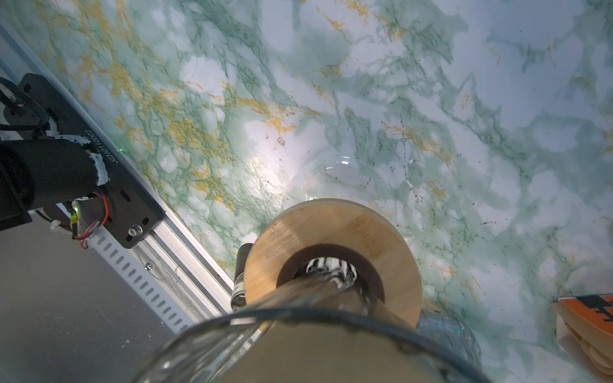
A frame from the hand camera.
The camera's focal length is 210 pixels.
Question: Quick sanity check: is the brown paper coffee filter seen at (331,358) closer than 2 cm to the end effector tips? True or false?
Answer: False

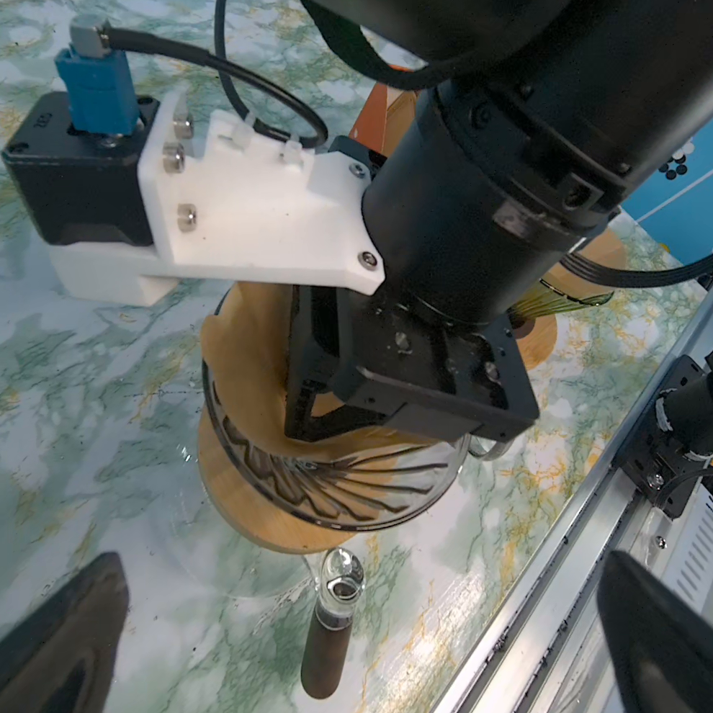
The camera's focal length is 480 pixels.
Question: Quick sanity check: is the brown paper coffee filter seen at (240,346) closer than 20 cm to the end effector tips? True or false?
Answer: True

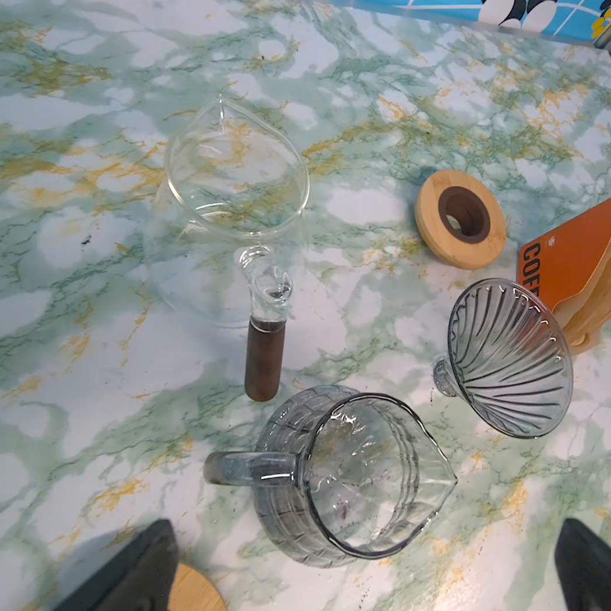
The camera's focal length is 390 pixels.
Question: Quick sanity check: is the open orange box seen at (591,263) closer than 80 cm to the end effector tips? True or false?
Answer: True

